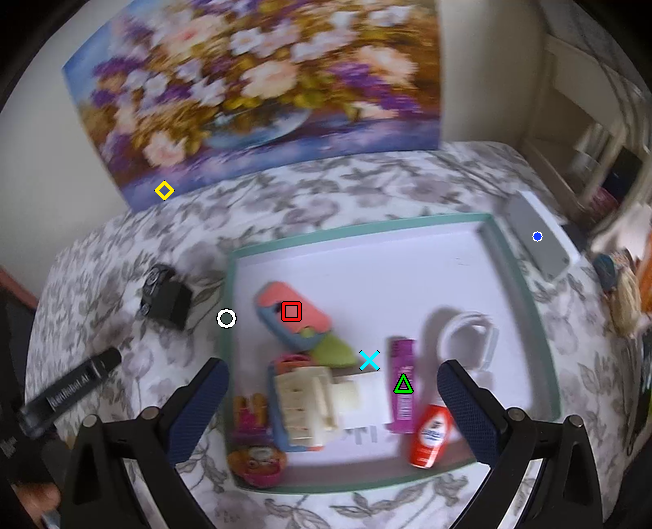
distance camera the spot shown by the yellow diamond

Around 0.361 meters.

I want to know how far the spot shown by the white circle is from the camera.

Around 0.223 meters.

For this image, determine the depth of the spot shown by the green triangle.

Around 0.188 meters.

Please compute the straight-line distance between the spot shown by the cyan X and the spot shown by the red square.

Around 0.081 meters.

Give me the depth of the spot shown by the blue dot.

Around 0.218 meters.

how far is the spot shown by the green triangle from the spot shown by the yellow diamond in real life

Around 0.479 meters.

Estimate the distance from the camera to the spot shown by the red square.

Around 0.220 meters.

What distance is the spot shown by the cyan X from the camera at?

Around 0.211 meters.

